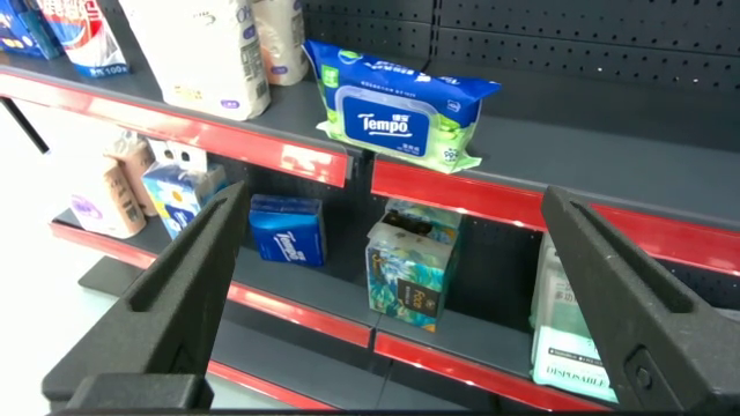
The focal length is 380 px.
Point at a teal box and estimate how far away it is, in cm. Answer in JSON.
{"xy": [180, 188], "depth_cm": 64.4}
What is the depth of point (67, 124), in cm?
73.8
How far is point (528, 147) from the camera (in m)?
0.423
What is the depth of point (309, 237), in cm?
68.2
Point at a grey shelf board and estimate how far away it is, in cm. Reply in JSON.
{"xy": [630, 143], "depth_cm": 43.0}
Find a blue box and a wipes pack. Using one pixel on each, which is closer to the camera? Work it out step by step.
Blue box: pixel (286, 218), depth ≈ 66.7 cm
Wipes pack: pixel (401, 113), depth ≈ 36.2 cm
Depths: 36.2 < 66.7
Answer: wipes pack
